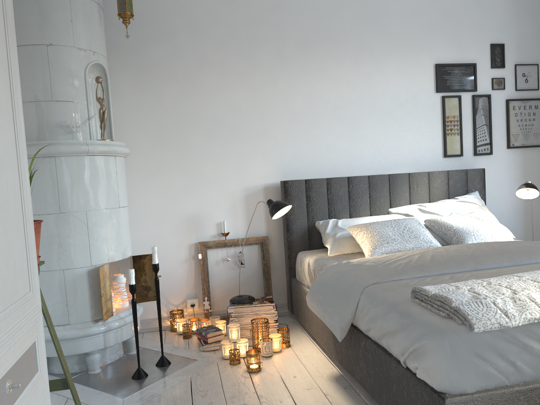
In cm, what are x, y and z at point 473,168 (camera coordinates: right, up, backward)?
(171, 36, -393)

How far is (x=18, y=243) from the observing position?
1.03 metres

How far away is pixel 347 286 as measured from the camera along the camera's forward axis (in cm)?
236

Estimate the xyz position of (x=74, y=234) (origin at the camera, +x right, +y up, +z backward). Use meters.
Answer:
(-1.09, -0.13, -2.62)

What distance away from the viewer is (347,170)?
12.2ft

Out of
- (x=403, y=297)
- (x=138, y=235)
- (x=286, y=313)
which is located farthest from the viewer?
(x=286, y=313)

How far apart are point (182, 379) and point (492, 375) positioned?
1.62m

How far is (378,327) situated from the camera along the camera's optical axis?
6.43 ft

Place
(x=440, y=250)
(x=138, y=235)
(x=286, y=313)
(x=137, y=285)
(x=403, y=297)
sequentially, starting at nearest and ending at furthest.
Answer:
(x=403, y=297), (x=440, y=250), (x=137, y=285), (x=138, y=235), (x=286, y=313)

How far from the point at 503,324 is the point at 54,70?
2.51m

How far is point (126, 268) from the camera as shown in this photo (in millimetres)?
3019

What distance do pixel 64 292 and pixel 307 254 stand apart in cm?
157

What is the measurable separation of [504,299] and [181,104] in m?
2.56

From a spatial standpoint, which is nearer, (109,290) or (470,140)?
(109,290)

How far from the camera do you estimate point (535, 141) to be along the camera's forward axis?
13.2 ft

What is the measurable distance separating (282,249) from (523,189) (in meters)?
1.84

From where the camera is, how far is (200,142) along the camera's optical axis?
137 inches

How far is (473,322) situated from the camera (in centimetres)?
154

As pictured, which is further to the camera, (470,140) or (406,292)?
(470,140)

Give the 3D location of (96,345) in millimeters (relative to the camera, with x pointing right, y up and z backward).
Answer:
(-993, -768, -2680)

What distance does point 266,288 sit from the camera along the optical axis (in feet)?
11.7

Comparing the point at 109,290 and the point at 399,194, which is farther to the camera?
the point at 399,194

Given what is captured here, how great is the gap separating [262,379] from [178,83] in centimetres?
215
